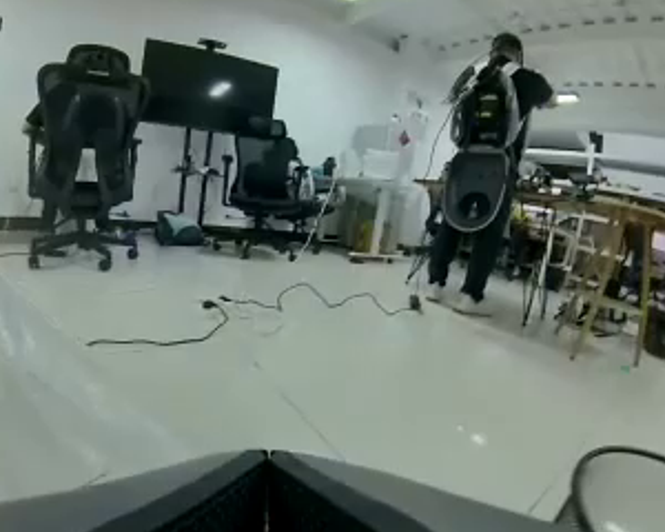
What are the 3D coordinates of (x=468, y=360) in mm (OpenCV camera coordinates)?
(504, 333, 1173)

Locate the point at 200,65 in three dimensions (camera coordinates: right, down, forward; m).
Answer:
(-1.077, -1.772, 2.548)

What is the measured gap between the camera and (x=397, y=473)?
1.774 feet

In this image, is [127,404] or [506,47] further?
[506,47]

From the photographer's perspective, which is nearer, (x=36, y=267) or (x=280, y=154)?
(x=36, y=267)

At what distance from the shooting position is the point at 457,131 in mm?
1741

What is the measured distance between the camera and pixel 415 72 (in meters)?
4.273

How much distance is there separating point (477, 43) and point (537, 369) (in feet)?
14.257

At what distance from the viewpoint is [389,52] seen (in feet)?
13.776

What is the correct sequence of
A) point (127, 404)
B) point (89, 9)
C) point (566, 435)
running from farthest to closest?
1. point (89, 9)
2. point (566, 435)
3. point (127, 404)

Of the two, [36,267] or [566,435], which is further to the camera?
[36,267]

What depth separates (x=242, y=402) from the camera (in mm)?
667

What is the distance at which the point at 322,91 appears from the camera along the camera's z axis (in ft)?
12.294

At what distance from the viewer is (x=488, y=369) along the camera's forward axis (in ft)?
3.681

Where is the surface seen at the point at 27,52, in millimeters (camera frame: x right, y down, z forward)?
(-2495, -1953, 1903)

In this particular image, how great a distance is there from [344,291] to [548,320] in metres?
1.460

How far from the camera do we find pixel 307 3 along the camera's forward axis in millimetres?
3377

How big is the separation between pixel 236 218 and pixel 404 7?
3145 mm

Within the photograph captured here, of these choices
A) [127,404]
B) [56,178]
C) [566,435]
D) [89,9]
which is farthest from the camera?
[89,9]

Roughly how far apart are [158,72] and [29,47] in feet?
4.072

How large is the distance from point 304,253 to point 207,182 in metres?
1.184

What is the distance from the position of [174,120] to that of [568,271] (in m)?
4.484

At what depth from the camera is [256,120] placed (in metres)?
2.741
